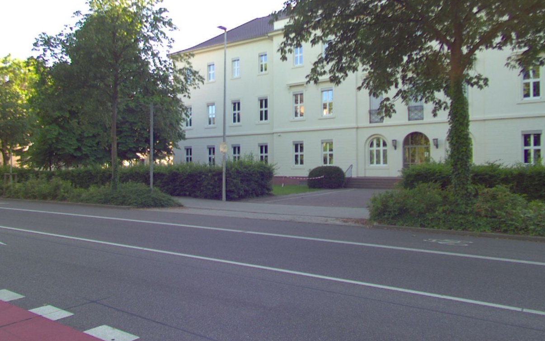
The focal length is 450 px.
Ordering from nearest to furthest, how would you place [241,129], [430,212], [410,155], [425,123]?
[430,212], [425,123], [410,155], [241,129]

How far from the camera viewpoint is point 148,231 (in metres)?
10.6

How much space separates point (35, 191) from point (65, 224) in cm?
1118

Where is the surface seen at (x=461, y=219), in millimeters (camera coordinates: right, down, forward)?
(4629, 1164, 12003)

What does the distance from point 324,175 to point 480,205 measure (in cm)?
1928

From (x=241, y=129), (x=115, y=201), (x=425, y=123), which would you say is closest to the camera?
(x=115, y=201)

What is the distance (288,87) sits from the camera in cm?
3845

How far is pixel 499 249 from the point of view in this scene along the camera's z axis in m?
9.35

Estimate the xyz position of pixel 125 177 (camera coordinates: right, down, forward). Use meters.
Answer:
(-8.81, 0.43, 26.13)

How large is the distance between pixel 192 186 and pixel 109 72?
25.0 feet

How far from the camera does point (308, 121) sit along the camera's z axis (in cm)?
3762

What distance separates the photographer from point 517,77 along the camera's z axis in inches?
1176

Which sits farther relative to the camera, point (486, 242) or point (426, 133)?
point (426, 133)

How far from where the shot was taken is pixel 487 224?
11.6 m

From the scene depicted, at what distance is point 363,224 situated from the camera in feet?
43.9

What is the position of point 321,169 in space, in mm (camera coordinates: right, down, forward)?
(3269, -64, 31529)

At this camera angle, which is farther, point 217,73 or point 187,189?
point 217,73

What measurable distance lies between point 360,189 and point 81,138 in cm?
2024

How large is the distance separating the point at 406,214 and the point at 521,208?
8.42 ft

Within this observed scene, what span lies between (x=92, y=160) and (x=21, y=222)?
2003 centimetres

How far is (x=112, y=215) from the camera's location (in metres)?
15.4

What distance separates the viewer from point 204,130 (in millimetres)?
43983
